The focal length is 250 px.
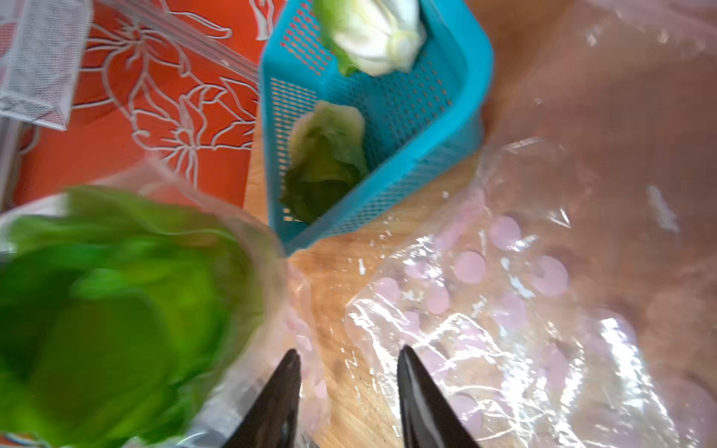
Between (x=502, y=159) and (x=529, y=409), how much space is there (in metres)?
0.181

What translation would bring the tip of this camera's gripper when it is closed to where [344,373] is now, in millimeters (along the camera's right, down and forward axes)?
(-8, 134, 227)

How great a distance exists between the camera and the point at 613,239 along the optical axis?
16.2 centimetres

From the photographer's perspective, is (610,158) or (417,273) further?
(417,273)

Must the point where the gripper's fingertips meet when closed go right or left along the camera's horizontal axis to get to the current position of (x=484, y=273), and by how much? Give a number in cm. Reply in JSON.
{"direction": "right", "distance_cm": 11.4}

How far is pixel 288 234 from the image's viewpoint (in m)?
0.301

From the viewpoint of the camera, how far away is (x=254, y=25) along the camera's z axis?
60.6 centimetres

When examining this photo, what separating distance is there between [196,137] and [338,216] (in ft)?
2.087

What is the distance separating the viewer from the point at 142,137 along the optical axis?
592mm

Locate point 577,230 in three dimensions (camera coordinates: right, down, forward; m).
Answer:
(0.159, 0.008, 0.175)

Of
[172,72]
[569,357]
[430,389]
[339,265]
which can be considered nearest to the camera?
[430,389]

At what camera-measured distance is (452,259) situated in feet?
0.783

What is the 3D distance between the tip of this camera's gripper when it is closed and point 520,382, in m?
0.168

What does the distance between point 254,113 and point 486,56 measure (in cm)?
76.8

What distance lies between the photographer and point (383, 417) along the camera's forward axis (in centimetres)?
27.1

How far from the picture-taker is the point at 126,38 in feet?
1.882

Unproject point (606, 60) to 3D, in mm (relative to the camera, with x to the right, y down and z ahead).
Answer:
(180, -103, 176)

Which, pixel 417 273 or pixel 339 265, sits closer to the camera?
pixel 417 273

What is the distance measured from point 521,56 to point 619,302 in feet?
0.631

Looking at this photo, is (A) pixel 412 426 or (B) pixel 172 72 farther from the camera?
(B) pixel 172 72

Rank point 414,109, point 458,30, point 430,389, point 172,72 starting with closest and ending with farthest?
point 430,389
point 458,30
point 414,109
point 172,72

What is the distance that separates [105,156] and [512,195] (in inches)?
30.01

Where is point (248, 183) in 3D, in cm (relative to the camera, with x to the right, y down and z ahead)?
(-28.0, -8.9, 68.7)

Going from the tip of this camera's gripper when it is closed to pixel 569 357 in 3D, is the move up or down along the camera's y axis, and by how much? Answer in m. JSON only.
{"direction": "down", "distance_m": 0.037}

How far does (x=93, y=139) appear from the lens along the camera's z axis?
0.538 meters

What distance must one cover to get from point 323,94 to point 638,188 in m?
0.421

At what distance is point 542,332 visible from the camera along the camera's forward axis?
0.181 m
